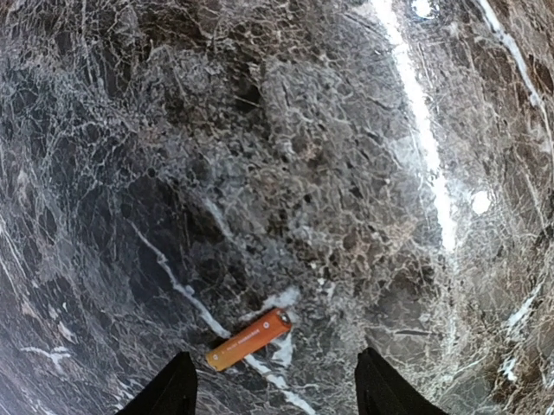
### Looking at this photo, what's the depth of the orange battery near x=275, y=323? Reply in plain English.
I'd estimate 4.5 inches.

